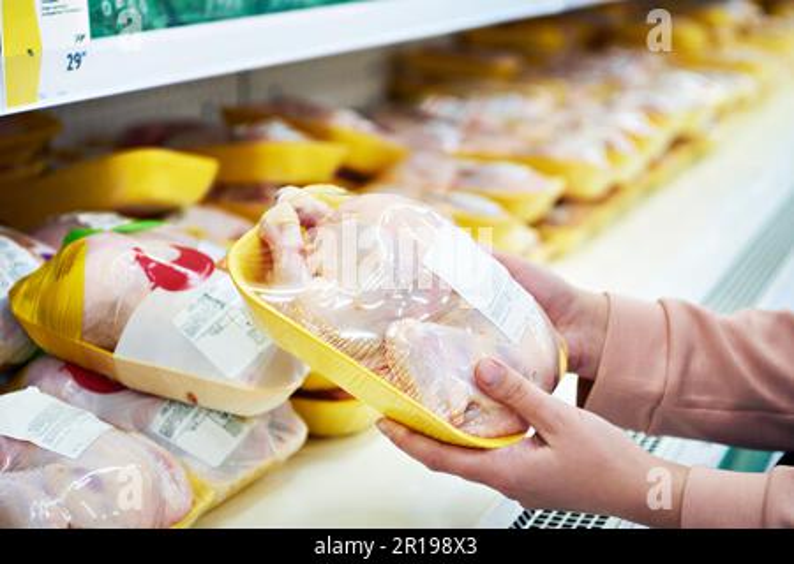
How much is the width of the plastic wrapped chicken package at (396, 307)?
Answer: 13.7cm
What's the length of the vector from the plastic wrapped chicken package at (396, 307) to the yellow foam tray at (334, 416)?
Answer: 27.9cm
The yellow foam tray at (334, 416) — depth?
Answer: 139.4cm
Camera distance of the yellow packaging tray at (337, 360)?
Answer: 110.7cm
